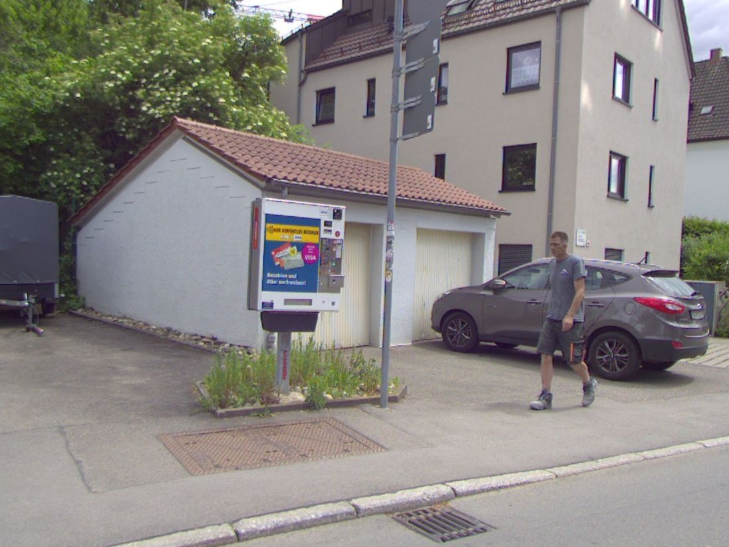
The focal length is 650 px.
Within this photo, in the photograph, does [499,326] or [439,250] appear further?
[439,250]

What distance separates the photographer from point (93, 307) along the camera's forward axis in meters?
12.2

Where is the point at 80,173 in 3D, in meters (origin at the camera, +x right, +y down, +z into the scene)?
(-6.05, -2.05, 13.46)

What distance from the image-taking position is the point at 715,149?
3598cm

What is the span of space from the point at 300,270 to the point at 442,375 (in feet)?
10.7

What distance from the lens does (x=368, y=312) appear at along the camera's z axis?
11.5 m

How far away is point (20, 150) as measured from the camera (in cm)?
1451

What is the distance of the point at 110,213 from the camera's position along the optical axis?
39.0ft

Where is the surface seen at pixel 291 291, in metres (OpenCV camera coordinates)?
(-0.71, 0.17, 6.26)

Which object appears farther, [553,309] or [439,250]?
[439,250]

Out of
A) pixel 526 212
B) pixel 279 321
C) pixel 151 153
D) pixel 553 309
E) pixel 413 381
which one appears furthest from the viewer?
pixel 526 212

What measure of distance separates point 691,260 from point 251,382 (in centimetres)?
2704

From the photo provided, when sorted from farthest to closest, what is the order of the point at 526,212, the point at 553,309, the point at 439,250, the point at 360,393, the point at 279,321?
1. the point at 526,212
2. the point at 439,250
3. the point at 553,309
4. the point at 360,393
5. the point at 279,321

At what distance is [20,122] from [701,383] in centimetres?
1305

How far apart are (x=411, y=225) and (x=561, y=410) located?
17.9 feet

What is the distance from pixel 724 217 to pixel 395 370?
32.4 metres

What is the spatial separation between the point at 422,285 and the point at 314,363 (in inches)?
211

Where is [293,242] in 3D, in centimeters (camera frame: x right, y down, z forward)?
(-69, -29, 628)

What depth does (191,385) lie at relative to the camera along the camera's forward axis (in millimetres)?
6742

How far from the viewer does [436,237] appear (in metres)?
13.2

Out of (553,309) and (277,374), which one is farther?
(553,309)

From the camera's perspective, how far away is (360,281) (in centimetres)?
1144

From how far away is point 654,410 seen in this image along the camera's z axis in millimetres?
7766
